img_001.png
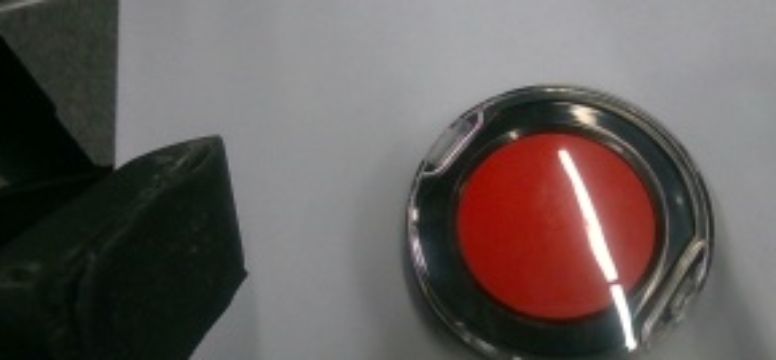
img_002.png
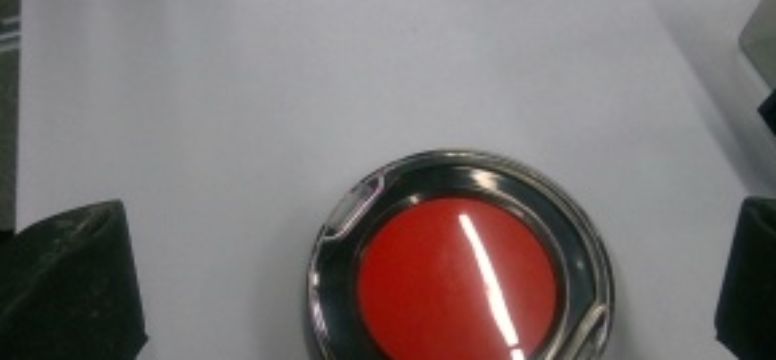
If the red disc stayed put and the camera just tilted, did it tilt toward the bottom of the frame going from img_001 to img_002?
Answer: No.
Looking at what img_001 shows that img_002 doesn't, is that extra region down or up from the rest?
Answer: Down.
